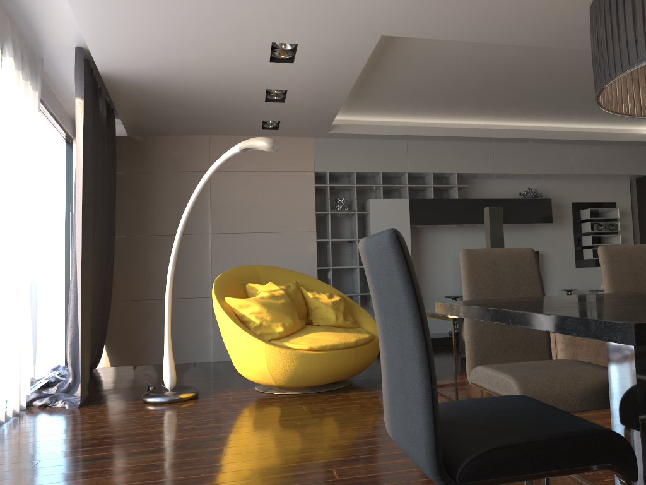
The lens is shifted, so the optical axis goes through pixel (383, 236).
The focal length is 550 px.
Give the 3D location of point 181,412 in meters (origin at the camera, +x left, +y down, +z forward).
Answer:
(1.35, 1.17, 3.71)

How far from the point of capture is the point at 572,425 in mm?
1306

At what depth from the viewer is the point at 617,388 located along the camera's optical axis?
1555mm

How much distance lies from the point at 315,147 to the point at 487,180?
238 cm

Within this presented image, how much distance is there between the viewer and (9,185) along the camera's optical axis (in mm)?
3604

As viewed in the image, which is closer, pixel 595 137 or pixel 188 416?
pixel 188 416

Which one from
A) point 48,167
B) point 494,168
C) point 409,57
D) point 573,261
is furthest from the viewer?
point 573,261

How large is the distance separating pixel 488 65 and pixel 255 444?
3679mm

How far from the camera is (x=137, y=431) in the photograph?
328cm

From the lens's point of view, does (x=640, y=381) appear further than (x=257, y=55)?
No

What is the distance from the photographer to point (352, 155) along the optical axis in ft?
21.6

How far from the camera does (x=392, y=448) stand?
2.76m

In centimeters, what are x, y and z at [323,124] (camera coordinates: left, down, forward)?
(64, -120, 595)

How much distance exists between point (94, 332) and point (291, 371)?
85.5 inches

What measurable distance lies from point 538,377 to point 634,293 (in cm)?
46

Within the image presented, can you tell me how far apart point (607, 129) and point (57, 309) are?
6.79m

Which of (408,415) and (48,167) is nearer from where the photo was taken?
(408,415)

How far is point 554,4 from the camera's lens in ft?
11.3

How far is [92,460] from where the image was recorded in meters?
2.75

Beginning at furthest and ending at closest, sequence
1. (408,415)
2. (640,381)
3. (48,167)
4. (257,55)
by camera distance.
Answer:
(48,167)
(257,55)
(640,381)
(408,415)

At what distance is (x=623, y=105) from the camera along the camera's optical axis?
194 cm

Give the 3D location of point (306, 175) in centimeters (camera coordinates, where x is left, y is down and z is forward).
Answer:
(90, -71, 642)

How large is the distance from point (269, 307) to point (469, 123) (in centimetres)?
379
